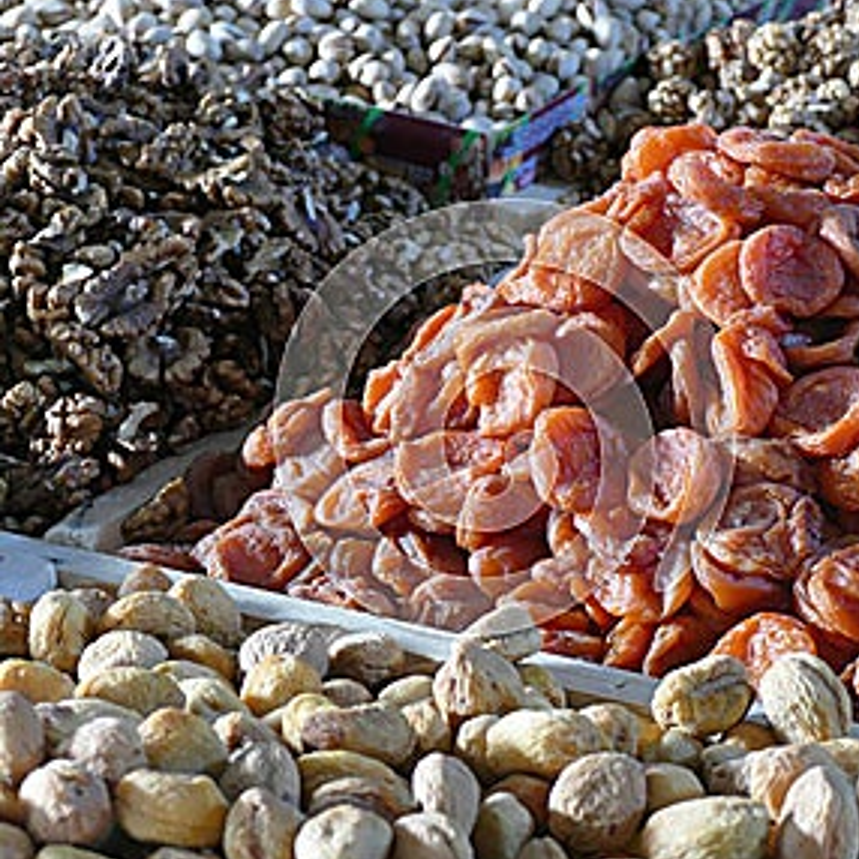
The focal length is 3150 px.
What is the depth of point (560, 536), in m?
0.82
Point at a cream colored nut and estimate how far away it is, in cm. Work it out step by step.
Pixel: (707, 845)
Edges: (644, 854), (767, 836)
Apparent span = sqrt((767 - 644)^2 + (854 - 836)^2) = 124 px
Actual span: about 2.5 cm
Distance from the camera = focal length * actual span / apparent span = 3150 * 2.5 / 124 = 63.5 cm
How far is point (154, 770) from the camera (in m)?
0.64
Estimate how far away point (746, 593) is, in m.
0.81
